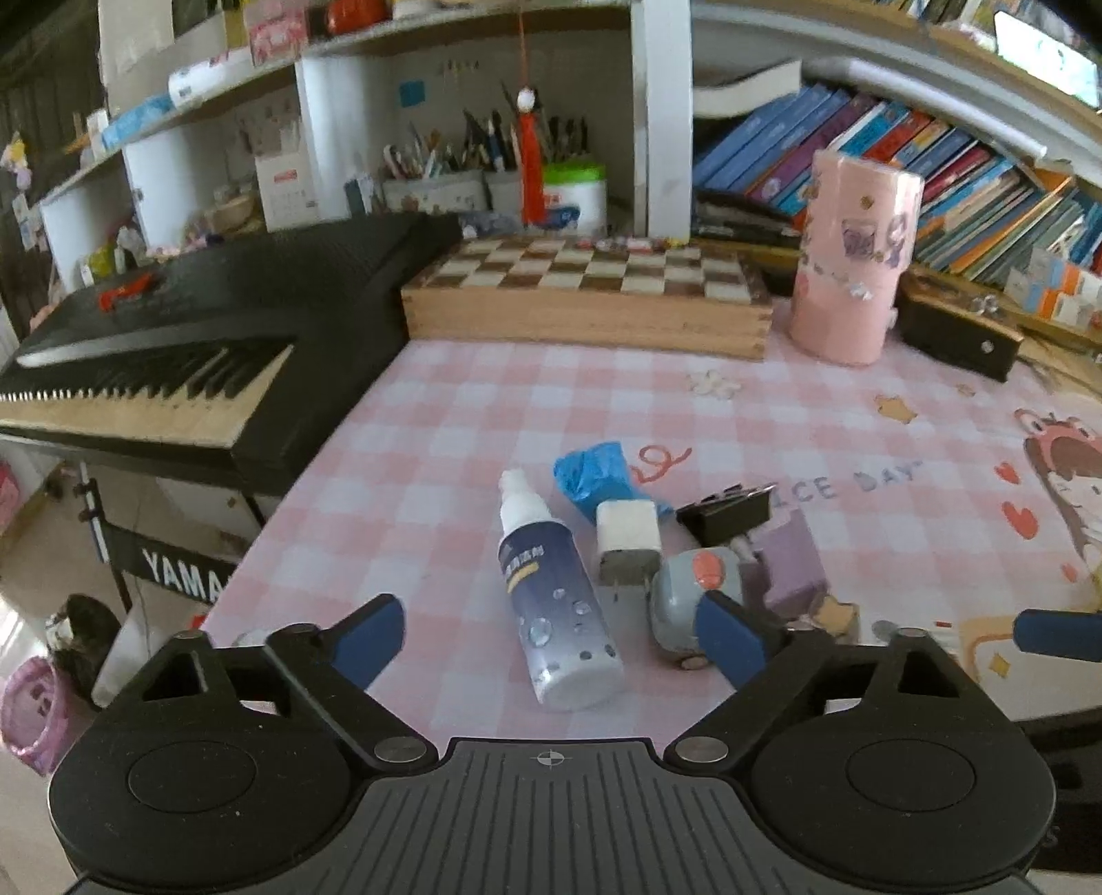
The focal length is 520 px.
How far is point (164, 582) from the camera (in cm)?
75.8
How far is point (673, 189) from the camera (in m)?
0.414
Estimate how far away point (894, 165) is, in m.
0.394
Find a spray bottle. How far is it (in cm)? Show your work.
Position in the image: (555, 606)
Edges: (510, 603), (587, 574)
Span in the image = √((587 - 510)² + (603 - 574)²) = 82 px
Real span ≈ 3.1 cm
Distance from the camera = focal length · real span / span in the image = 520 · 3.1 / 82 = 19.7 cm
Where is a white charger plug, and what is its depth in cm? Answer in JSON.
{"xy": [625, 541], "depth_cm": 20.7}
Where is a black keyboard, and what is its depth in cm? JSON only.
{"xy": [180, 359], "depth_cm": 39.9}
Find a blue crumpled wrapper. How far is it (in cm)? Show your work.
Position in the image: (598, 476)
Edges: (564, 495), (628, 468)
Span in the image = √((628 - 564)² + (495 - 468)²) = 69 px
Real span ≈ 3.1 cm
Distance from the camera = focal length · real span / span in the image = 520 · 3.1 / 69 = 23.4 cm
